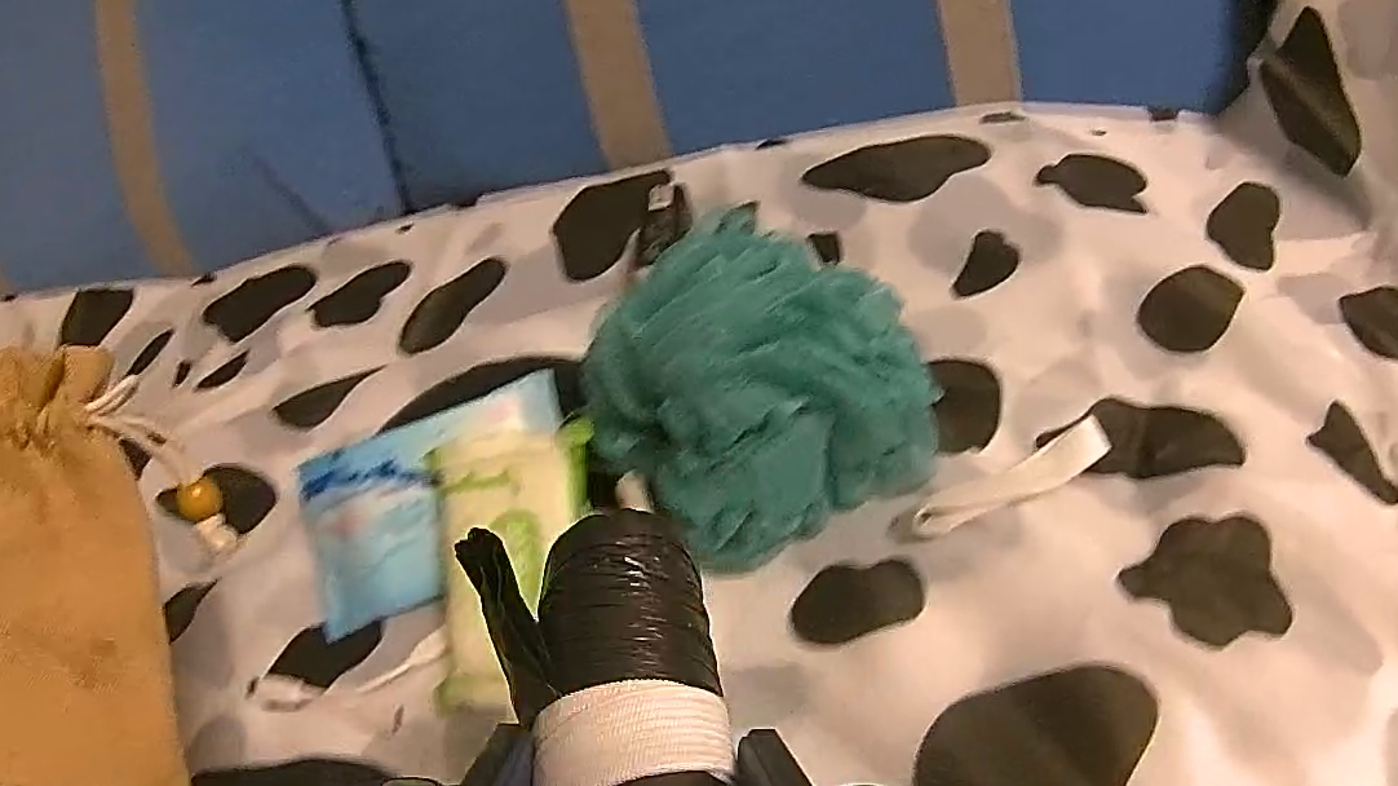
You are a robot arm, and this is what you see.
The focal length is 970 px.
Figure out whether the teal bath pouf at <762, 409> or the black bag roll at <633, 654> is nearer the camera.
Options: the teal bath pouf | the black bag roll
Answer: the black bag roll
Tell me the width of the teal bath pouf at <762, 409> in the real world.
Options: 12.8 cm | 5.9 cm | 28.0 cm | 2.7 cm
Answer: 12.8 cm
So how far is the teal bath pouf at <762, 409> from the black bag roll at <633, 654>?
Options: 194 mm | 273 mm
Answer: 194 mm
